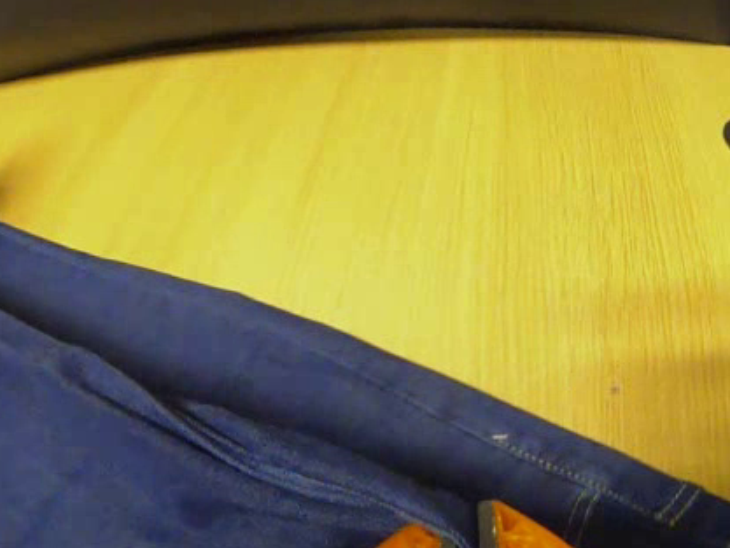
As far as I can tell, the yellow table near (464, 212) is 0.334 m from the camera.
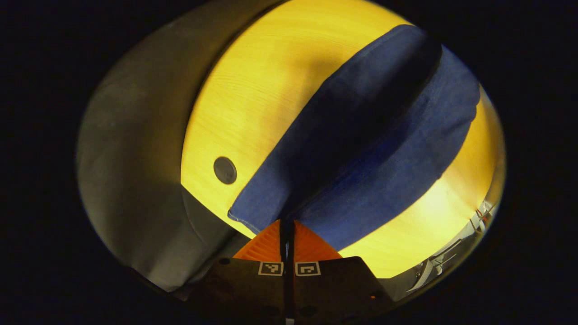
As far as I can tell, the point at (192, 101) is 0.193 m from the camera.
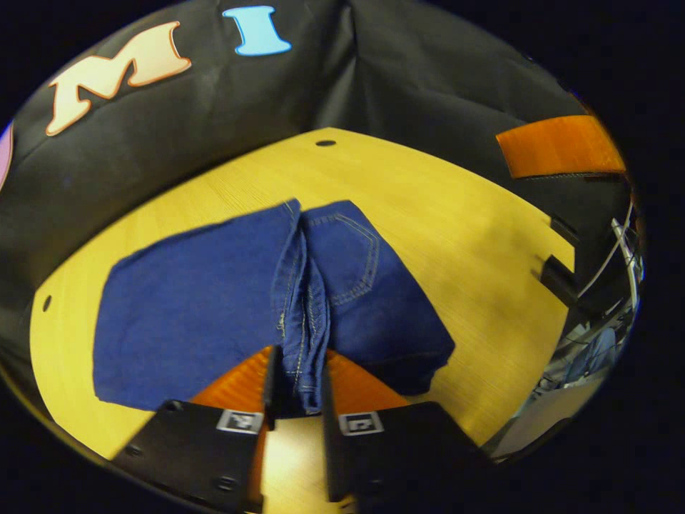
As far as I can tell, the yellow wooden counter near (454, 214) is 0.296 m from the camera.
